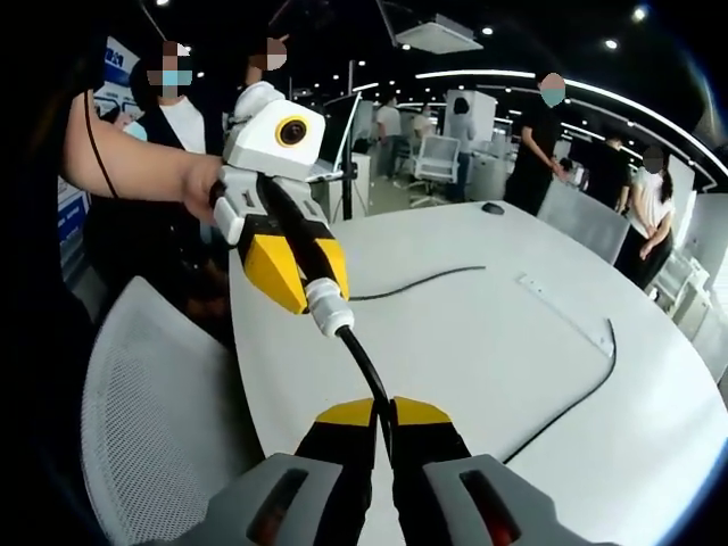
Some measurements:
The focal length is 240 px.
The real-world width of the gland at (328, 308) is close to 1.8 cm.
The distance from the camera to the gland at (328, 308) is 11.9 cm.
